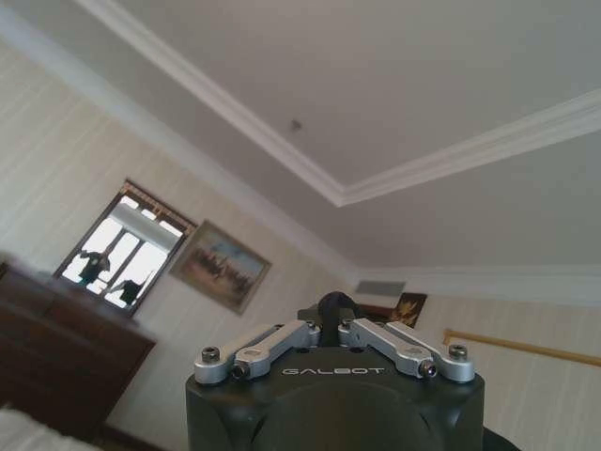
closer to camera (the spot at <75, 323> vs the spot at <240, 226>)	The spot at <75, 323>
the spot at <147, 335> → the spot at <37, 405> length	0.78 m
distance the spot at <75, 323> to the spot at <383, 228>	2.38 m
